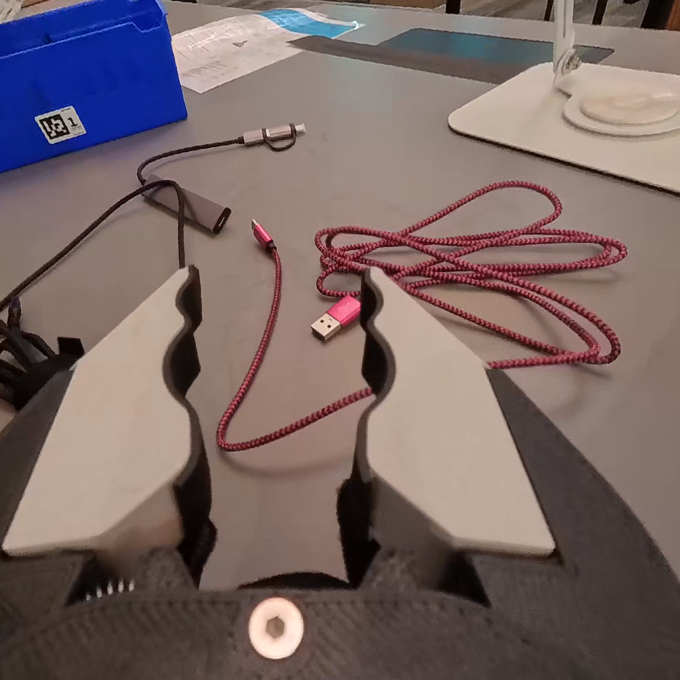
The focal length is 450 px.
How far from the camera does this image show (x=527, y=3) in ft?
9.332

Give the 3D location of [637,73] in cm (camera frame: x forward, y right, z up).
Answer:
(42.1, 25.3, 23.6)

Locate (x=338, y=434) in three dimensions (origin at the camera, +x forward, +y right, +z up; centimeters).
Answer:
(21.2, -0.4, -4.2)

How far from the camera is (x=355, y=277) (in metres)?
0.283

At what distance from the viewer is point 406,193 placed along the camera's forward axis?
339 millimetres

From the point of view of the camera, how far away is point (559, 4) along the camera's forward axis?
0.365 meters

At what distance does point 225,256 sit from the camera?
0.306 m

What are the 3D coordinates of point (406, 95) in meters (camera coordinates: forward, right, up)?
(0.459, 0.061, 0.250)

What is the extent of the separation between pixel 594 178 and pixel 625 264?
0.302 feet

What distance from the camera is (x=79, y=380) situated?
0.271ft

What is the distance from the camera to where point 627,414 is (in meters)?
0.212

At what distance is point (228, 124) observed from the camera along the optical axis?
1.510 feet

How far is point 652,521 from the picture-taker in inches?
7.22

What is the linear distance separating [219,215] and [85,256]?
4.31 inches
